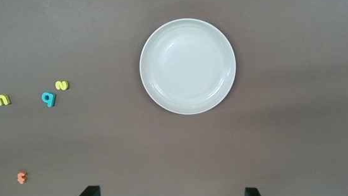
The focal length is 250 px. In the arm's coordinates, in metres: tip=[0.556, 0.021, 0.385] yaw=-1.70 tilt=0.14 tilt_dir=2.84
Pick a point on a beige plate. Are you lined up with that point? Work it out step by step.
Beige plate: pixel (187, 66)
Where the gripper would land: (188, 87)
Gap right in the image ~ 0.000 m
Gap up in the image ~ 0.044 m
Image right, in the arm's axes = (cos(yaw), sin(yaw)) = (cos(-1.70), sin(-1.70)) = (-0.129, -0.992)
Image up, in the arm's axes = (-sin(yaw), cos(yaw)) = (0.992, -0.129)
Move = gap right * image right + gap up * image up = 0.000 * (-0.129, -0.992) + 0.044 * (0.992, -0.129) = (0.044, -0.006) m
New position = tip + move = (0.556, 0.021) + (0.044, -0.006) = (0.600, 0.015) m
Distance to move = sqrt(0.044**2 + (-0.006)**2) = 0.044 m
Lined up (within 0.02 m)? 0.044 >= 0.02, so no
